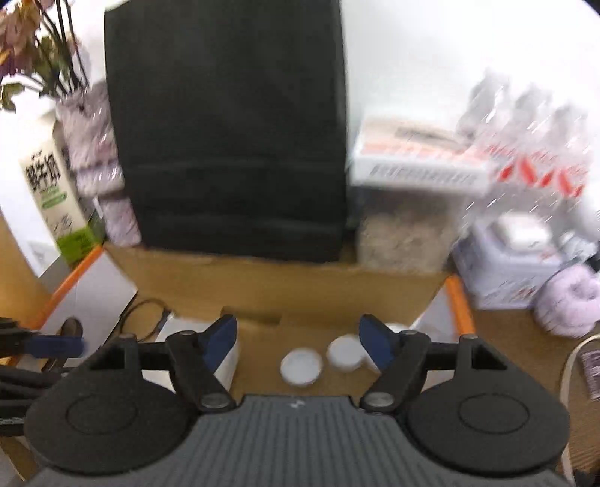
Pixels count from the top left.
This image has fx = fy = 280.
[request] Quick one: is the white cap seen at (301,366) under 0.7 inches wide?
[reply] no
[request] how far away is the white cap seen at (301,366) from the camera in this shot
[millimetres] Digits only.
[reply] 201
